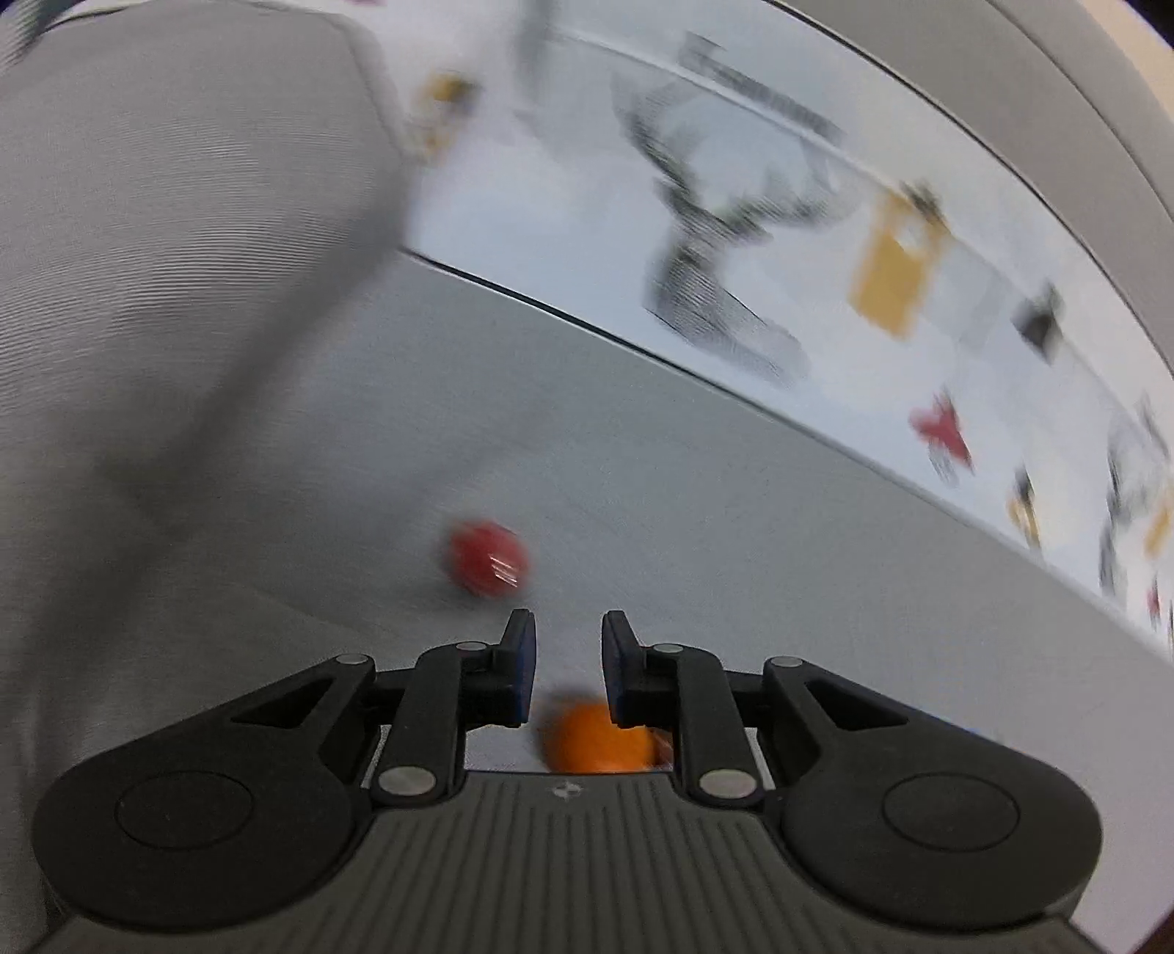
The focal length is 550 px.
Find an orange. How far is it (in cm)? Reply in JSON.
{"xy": [599, 742], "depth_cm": 18.5}
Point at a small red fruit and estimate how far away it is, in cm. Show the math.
Location: (489, 558)
Edge pixels: (486, 521), (486, 596)
Size in pixels = 596 - 521 = 75 px
Actual size ≈ 3.1 cm
Distance from the camera = focal length × actual size / size in pixels = 550 × 3.1 / 75 = 22.7 cm
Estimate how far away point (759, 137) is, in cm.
32.4
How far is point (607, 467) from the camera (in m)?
0.274
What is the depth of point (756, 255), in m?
0.358
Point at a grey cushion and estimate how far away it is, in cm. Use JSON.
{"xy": [184, 294], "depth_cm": 12.3}
